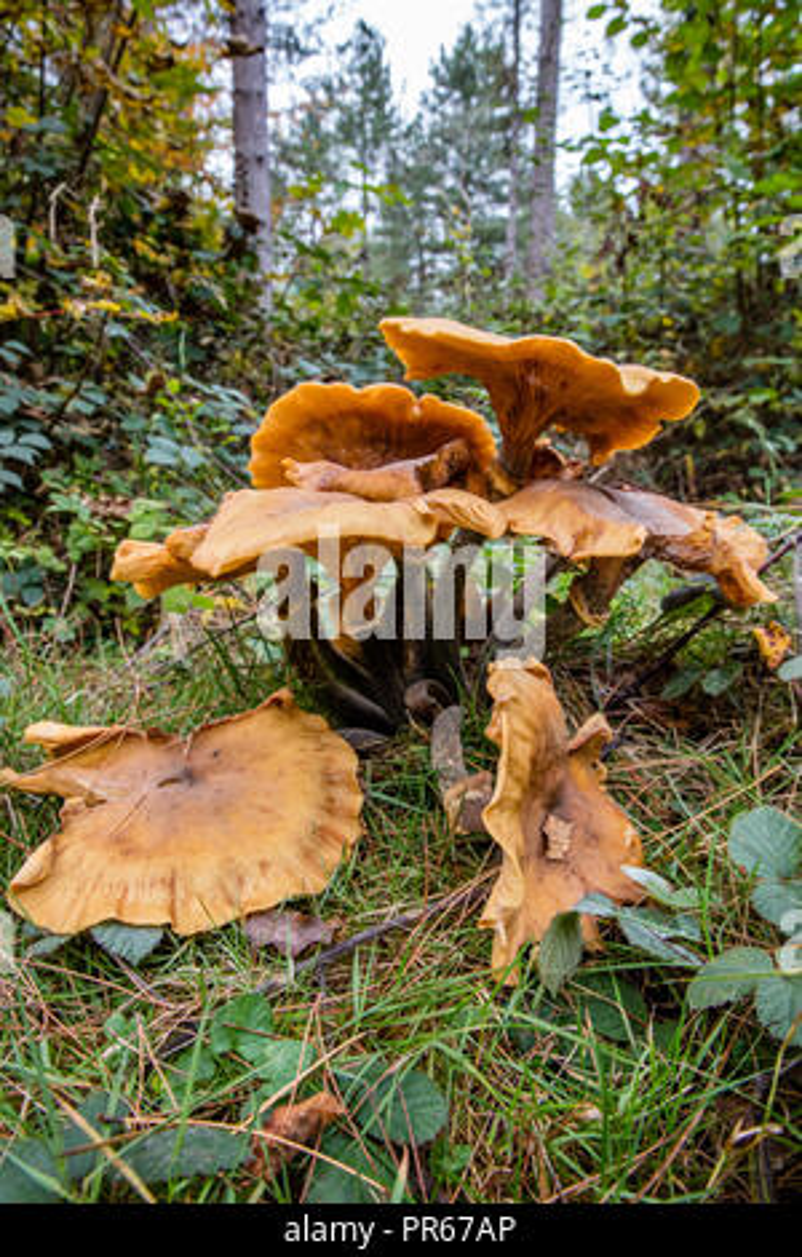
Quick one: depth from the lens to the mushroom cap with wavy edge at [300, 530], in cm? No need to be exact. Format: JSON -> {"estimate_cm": 24}
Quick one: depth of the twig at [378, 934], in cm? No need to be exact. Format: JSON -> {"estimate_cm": 26}
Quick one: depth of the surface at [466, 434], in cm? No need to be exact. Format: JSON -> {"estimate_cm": 31}
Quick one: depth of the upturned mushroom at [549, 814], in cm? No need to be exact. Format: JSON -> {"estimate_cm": 27}
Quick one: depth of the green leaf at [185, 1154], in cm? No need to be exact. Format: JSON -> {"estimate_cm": 18}
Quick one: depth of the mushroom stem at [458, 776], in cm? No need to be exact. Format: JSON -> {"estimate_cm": 30}
